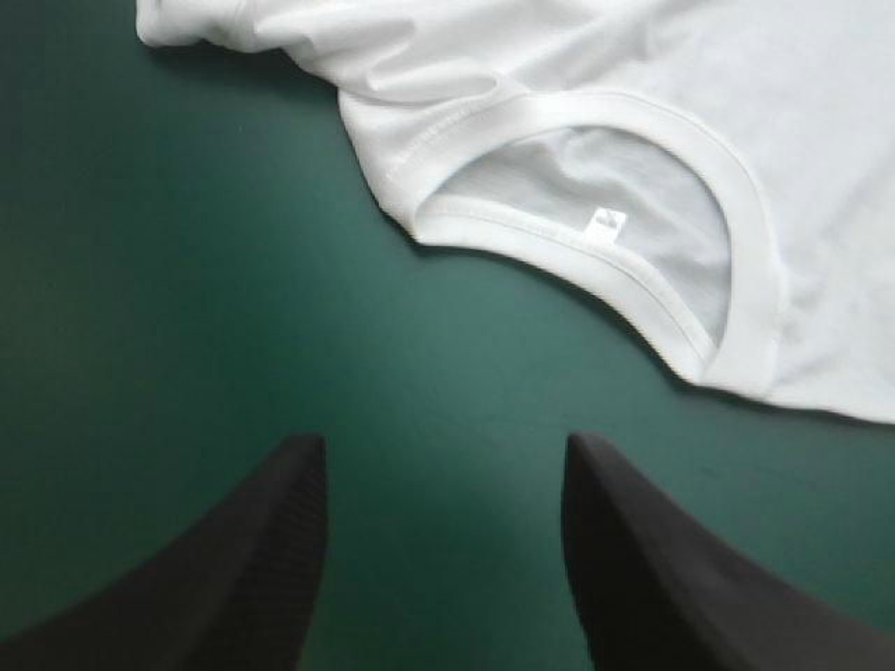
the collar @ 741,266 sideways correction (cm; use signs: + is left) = -14
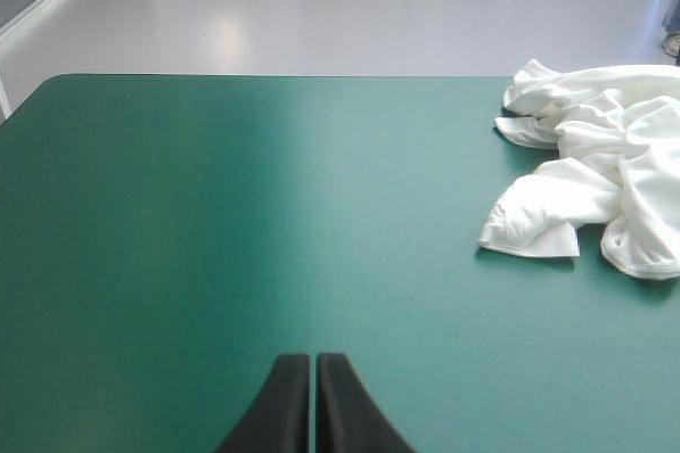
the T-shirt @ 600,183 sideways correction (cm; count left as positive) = -24
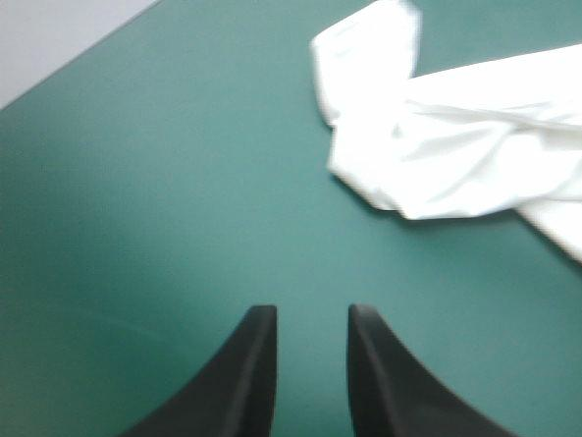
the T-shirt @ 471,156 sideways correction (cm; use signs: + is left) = -13
